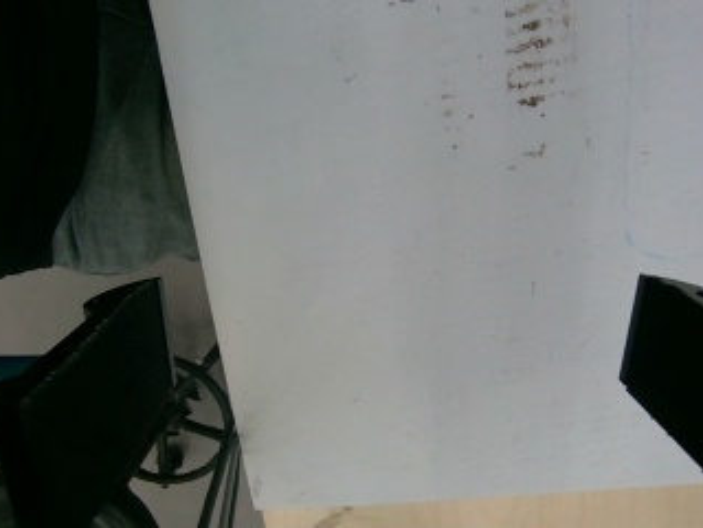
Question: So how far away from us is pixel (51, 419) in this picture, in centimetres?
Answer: Estimated at 6.0 centimetres.

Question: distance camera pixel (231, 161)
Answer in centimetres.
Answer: Maybe 32.9 centimetres.

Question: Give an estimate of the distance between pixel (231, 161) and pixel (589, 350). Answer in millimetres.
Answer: I'd say 297 millimetres.

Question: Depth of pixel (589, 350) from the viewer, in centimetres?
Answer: Approximately 36.0 centimetres.

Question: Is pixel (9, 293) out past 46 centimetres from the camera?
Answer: yes

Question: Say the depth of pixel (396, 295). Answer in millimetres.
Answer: About 352 millimetres from the camera.

